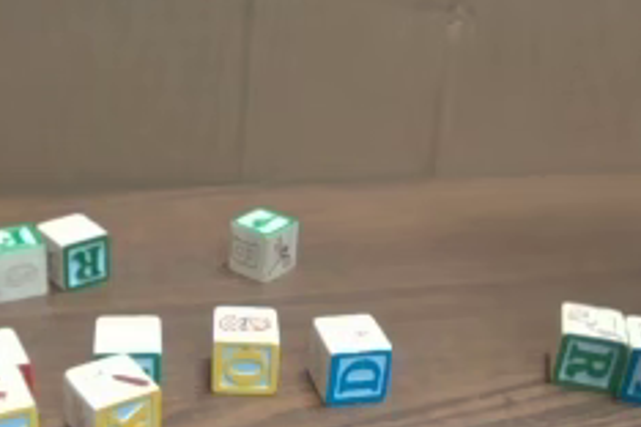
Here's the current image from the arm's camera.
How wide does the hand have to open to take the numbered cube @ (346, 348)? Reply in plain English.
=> Around 3.6 cm across.
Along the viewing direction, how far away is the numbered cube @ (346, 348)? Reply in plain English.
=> Roughly 40.4 cm.
